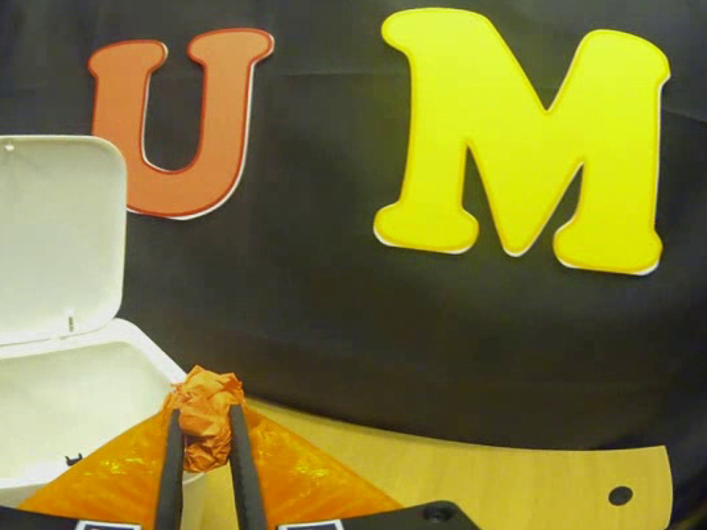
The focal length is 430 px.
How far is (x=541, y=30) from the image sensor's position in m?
0.417

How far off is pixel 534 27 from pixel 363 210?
0.358m

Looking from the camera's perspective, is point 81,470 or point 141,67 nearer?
point 81,470

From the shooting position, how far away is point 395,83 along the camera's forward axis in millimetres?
472

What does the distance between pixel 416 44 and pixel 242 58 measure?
0.822ft

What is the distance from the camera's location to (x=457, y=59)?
443 millimetres

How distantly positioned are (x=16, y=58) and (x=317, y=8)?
25.08 inches

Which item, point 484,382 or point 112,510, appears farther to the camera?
point 484,382

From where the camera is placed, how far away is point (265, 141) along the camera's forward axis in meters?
0.535

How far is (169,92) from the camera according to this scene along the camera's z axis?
54.6 cm

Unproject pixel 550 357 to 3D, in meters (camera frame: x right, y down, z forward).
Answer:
(0.283, 0.146, 0.528)

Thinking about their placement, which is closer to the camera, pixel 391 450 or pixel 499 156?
pixel 499 156

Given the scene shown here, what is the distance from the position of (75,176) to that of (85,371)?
226 mm

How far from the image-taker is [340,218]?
532 mm

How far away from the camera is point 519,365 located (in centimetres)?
54.2

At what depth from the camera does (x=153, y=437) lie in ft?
0.366

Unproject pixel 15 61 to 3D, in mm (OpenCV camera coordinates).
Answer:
(-651, -475, 544)

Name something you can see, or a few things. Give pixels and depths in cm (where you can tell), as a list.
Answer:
- wooden desktop (508, 516)
- orange crumpled paper (205, 419): 13.0 cm
